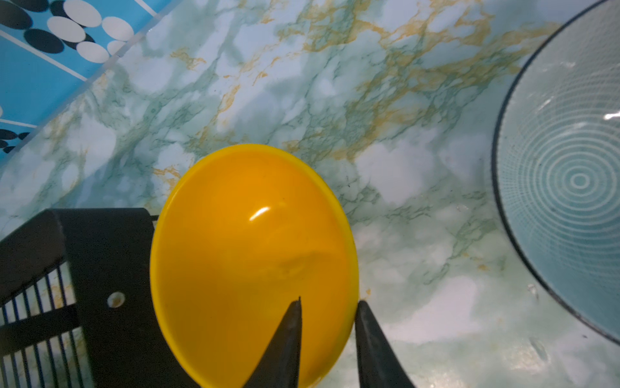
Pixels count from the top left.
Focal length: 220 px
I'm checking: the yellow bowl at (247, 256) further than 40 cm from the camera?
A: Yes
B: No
B
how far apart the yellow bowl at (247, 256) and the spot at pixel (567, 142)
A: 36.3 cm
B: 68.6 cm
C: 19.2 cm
C
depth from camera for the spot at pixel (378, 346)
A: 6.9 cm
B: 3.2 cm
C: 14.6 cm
A
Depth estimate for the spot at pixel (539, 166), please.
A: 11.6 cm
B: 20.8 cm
A
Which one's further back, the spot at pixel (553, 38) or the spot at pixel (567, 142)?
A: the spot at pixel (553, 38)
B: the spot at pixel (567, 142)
B
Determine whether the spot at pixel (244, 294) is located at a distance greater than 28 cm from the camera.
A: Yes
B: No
B
